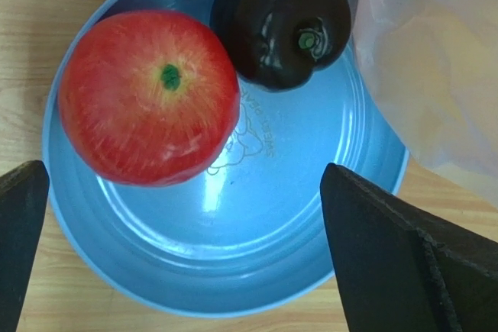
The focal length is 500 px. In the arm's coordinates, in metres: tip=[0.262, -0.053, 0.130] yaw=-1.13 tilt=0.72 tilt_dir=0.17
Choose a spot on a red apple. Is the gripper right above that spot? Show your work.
Red apple: pixel (150, 95)
Spot straight below the gripper: (158, 142)
Gap right in the image ≈ -0.003 m
Gap up in the image ≈ 0.018 m
Image right, in the arm's axes = (cos(yaw), sin(yaw)) = (cos(-1.13), sin(-1.13)) = (0.427, -0.904)
Image up, in the arm's axes = (-sin(yaw), cos(yaw)) = (0.904, 0.427)
Move = gap right · image right + gap up · image up = -0.003 · (0.427, -0.904) + 0.018 · (0.904, 0.427) = (0.015, 0.010) m
Target = tip + move = (0.262, -0.053) + (0.015, 0.010) = (0.277, -0.043) m
Distance to move = √(0.015² + 0.010²) = 0.018 m
Lined up (within 0.02 m)? 0.018 < 0.02, so yes
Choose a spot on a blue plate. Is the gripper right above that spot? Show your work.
Blue plate: pixel (229, 263)
Spot straight below the gripper: (158, 142)
Gap right in the image ≈ 0.057 m
Gap up in the image ≈ -0.095 m
Image right, in the arm's axes = (cos(yaw), sin(yaw)) = (cos(-1.13), sin(-1.13)) = (0.427, -0.904)
Image up, in the arm's axes = (-sin(yaw), cos(yaw)) = (0.904, 0.427)
Move = gap right · image right + gap up · image up = 0.057 · (0.427, -0.904) + (-0.095) · (0.904, 0.427) = (-0.062, -0.092) m
Target = tip + move = (0.262, -0.053) + (-0.062, -0.092) = (0.200, -0.145) m
Distance to move = √((-0.062)² + (-0.092)²) = 0.111 m
Lined up (within 0.02 m)? 0.111 ≥ 0.02, so no
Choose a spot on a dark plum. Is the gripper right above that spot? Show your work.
Dark plum: pixel (285, 22)
Spot straight below the gripper: (158, 142)
Gap right in the image ≈ 0.058 m
Gap up in the image ≈ 0.046 m
Image right, in the arm's axes = (cos(yaw), sin(yaw)) = (cos(-1.13), sin(-1.13)) = (0.427, -0.904)
Image up, in the arm's axes = (-sin(yaw), cos(yaw)) = (0.904, 0.427)
Move = gap right · image right + gap up · image up = 0.058 · (0.427, -0.904) + 0.046 · (0.904, 0.427) = (0.066, -0.033) m
Target = tip + move = (0.262, -0.053) + (0.066, -0.033) = (0.328, -0.086) m
Distance to move = √(0.066² + (-0.033)²) = 0.074 m
Lined up (within 0.02 m)? 0.074 ≥ 0.02, so no
